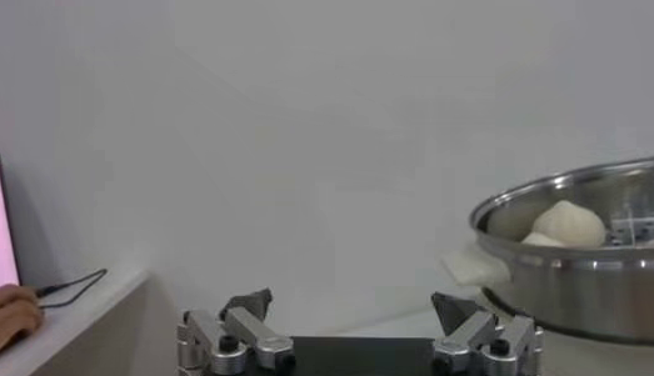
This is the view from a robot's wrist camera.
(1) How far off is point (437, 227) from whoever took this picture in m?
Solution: 0.707 m.
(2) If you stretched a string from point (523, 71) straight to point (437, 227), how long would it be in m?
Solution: 0.293 m or so.
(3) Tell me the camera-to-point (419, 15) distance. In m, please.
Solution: Somewhere near 0.662 m.
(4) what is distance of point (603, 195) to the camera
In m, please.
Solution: Its depth is about 0.494 m.
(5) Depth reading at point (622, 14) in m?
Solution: I'd say 0.640 m.
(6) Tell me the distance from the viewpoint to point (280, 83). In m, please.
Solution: Maybe 0.682 m.
